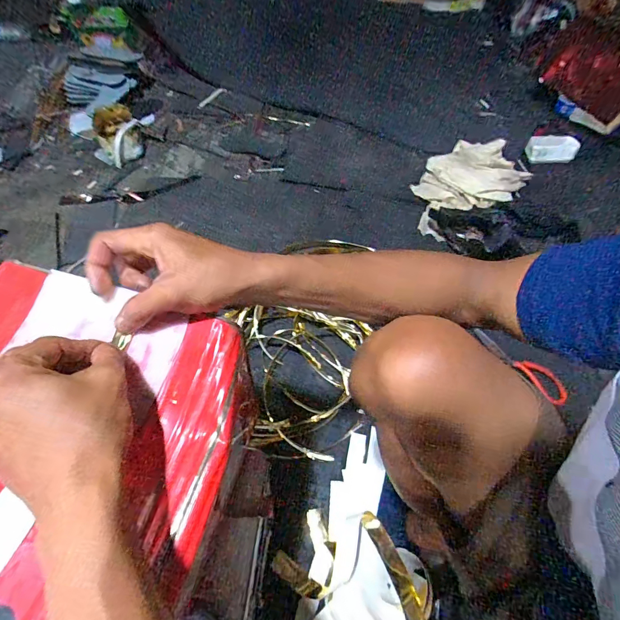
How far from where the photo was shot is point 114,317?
1.021 ft

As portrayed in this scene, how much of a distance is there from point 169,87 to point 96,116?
0.340m

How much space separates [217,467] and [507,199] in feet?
3.197

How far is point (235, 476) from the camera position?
662 mm

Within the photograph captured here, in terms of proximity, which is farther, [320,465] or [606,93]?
[606,93]

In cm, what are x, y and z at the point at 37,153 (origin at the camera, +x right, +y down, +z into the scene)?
(-92.7, -53.2, 127.1)

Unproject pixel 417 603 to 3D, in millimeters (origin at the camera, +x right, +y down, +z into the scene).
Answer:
(157, 430, 546)

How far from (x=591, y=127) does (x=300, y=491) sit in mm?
1307

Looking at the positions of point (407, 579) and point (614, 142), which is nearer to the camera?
point (407, 579)

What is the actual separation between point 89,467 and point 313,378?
60.3 centimetres

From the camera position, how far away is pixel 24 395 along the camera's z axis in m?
0.205

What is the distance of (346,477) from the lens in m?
0.683

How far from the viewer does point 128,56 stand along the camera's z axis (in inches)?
53.65

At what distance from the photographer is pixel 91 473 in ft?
0.655

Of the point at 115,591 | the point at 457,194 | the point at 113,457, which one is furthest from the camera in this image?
the point at 457,194

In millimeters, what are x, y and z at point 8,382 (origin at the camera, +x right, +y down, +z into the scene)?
(-164, 40, 204)

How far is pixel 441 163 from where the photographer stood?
99.3cm

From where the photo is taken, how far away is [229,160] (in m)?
1.153

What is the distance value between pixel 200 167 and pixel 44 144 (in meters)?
0.578

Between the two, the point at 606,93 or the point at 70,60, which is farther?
the point at 70,60

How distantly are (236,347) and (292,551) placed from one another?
49.1cm

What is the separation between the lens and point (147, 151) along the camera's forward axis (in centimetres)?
117.7

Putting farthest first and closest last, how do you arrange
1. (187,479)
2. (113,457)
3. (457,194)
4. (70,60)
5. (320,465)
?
(70,60), (457,194), (320,465), (187,479), (113,457)
